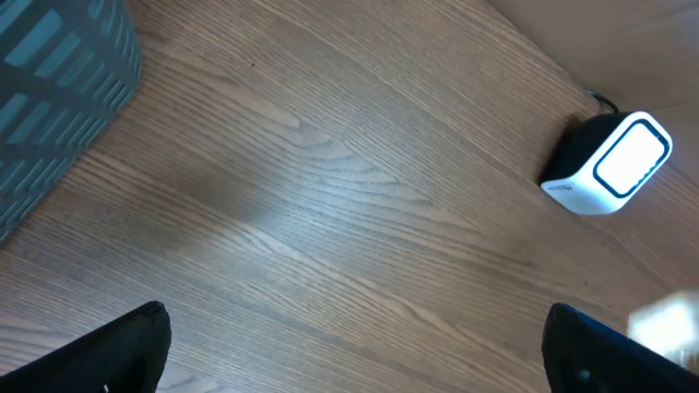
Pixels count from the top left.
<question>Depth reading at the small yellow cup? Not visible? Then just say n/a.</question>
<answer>n/a</answer>
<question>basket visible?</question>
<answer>Yes.</answer>
